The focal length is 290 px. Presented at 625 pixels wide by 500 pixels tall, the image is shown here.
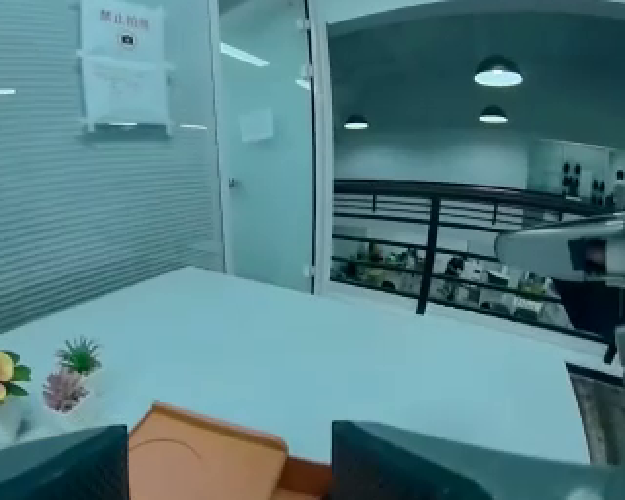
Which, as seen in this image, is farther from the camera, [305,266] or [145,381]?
[305,266]

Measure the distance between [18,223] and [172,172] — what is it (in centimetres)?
55.3

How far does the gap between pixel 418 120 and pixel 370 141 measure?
1044 millimetres

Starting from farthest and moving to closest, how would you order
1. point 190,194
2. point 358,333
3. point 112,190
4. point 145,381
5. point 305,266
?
point 305,266 > point 190,194 > point 112,190 > point 358,333 > point 145,381

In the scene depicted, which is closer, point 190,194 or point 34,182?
point 34,182

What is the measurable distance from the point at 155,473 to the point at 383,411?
27.4cm

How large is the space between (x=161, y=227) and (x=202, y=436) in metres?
0.91

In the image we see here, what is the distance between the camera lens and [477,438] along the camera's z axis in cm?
30.2

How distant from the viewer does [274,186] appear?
6.815 ft

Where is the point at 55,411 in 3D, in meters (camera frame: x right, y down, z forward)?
(-0.275, 0.179, 0.214)

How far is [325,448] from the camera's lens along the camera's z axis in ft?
0.93

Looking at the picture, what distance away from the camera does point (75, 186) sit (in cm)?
67.1

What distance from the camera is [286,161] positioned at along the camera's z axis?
200.6cm

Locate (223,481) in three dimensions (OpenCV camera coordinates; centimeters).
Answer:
(-5.7, 17.4, 17.5)

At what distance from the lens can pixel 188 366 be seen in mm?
395

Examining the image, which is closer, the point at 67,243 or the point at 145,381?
the point at 145,381

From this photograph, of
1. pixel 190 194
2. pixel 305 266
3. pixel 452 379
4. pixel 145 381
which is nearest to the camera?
pixel 145 381

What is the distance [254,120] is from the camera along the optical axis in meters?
2.01

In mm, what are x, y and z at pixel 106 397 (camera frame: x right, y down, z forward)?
(-269, 201, 301)

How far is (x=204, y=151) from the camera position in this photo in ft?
3.58

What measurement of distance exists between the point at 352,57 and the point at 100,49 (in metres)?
5.20

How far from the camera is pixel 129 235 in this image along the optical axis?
85.0cm

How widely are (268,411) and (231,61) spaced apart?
231.2 centimetres
